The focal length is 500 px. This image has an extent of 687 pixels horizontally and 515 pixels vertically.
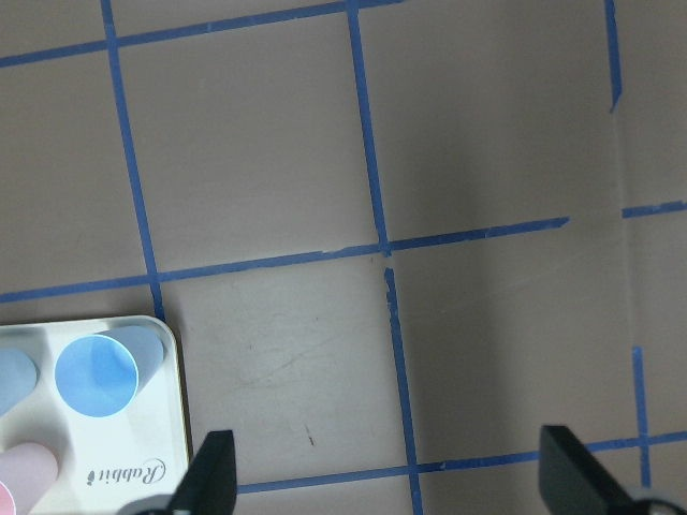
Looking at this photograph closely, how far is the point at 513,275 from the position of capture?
50.2 cm

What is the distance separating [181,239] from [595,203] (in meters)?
0.42

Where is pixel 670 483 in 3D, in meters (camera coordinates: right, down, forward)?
(0.341, 0.236, 0.520)

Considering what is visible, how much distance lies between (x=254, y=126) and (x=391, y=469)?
38.2 cm

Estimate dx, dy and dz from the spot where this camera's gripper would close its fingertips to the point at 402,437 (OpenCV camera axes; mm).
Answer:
(46, 129, 361)

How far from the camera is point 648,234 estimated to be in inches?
19.49

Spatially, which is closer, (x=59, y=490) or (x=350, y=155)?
(x=350, y=155)

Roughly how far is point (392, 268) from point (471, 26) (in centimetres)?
24.8

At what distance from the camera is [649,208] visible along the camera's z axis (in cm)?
49.3

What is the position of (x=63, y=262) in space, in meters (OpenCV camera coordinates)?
(-0.292, 0.003, 0.513)

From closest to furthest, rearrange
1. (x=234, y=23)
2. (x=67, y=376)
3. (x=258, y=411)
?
(x=67, y=376), (x=234, y=23), (x=258, y=411)

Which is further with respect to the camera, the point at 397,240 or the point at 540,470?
the point at 397,240

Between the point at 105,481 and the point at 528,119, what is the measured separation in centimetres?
57.8

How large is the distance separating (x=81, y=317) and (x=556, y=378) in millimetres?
496

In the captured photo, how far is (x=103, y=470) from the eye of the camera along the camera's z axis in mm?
532

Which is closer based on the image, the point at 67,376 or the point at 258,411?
the point at 67,376

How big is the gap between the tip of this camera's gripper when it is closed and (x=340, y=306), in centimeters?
35.0

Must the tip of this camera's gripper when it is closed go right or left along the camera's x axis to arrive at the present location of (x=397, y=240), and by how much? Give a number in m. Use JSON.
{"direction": "right", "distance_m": 0.039}

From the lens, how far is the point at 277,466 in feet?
1.73

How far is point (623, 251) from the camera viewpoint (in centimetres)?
49.7

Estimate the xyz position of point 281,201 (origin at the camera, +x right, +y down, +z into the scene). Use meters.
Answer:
(-0.065, -0.059, 0.502)

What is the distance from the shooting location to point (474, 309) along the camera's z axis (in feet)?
1.66

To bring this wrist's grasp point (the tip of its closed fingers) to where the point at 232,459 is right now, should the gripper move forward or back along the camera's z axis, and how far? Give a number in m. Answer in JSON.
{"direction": "back", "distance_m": 0.018}

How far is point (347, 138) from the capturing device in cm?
49.4

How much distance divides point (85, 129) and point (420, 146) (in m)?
0.34

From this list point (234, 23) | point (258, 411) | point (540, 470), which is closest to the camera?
point (540, 470)

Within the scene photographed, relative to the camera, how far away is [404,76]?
48.7cm
